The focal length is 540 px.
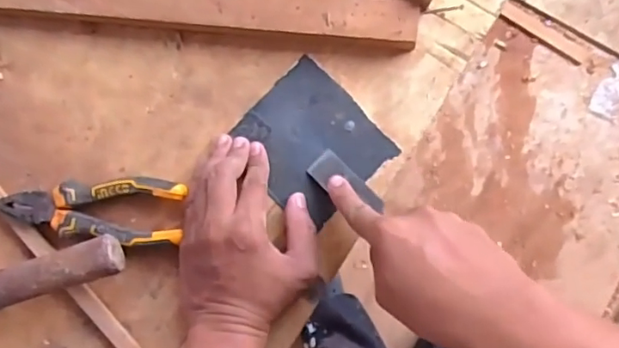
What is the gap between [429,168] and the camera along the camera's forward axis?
1.295 meters

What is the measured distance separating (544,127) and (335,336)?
69.1 centimetres

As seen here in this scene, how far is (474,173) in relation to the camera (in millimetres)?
1281

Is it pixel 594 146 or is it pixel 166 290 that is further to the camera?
pixel 594 146

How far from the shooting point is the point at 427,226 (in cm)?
35.0

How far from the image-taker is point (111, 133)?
45.8 cm

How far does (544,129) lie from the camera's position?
1283 millimetres

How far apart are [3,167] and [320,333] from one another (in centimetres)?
81.6

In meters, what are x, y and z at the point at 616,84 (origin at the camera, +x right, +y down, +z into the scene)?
(0.711, -0.204, 1.282)

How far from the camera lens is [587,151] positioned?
1269mm

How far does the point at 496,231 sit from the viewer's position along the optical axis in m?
1.268

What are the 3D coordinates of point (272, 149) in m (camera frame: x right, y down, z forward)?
(-0.030, -0.019, 0.452)

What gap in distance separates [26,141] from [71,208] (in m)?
0.080

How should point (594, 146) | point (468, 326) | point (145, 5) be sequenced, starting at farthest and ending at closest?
1. point (594, 146)
2. point (145, 5)
3. point (468, 326)

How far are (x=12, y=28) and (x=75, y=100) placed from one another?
0.266 feet

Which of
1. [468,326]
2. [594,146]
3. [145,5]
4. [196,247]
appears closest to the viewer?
[468,326]

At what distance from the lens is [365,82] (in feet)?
1.483

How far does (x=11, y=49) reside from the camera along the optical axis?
46.6cm

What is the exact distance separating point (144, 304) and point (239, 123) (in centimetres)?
17.2

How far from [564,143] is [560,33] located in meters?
0.257

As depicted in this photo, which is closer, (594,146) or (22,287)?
(22,287)

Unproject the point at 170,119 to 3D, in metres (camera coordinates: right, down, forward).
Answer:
(-0.117, -0.045, 0.459)

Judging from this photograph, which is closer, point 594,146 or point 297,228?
point 297,228
